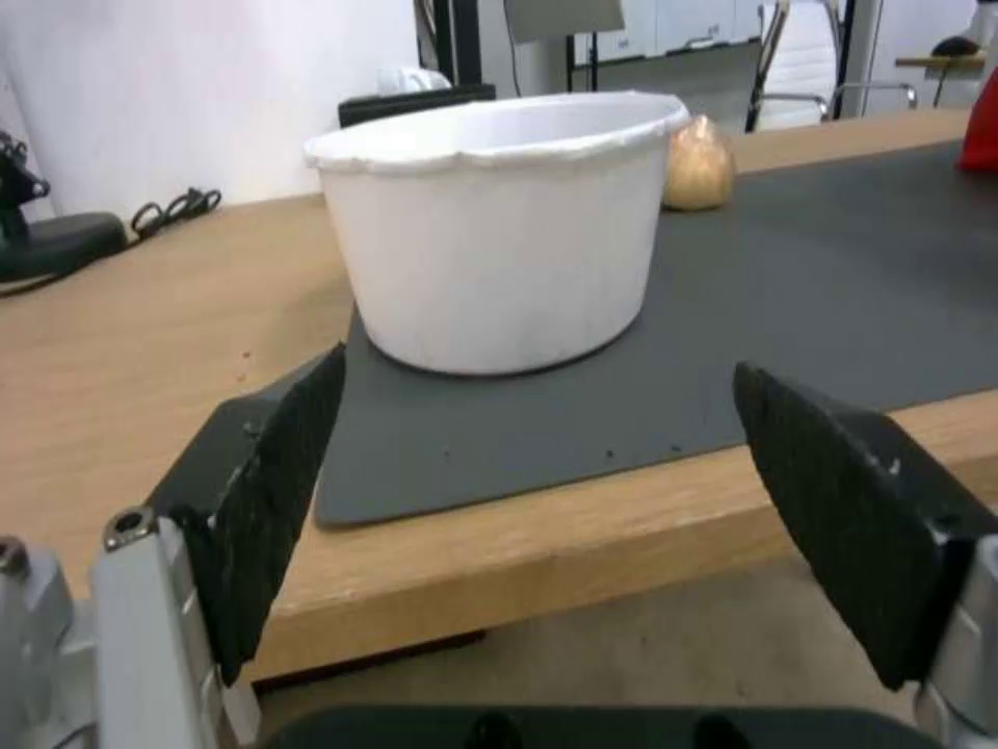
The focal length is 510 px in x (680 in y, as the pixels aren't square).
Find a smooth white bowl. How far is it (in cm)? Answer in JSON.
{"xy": [499, 238], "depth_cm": 22.8}
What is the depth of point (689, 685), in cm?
102.6
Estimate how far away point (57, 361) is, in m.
0.35
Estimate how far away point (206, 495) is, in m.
0.08
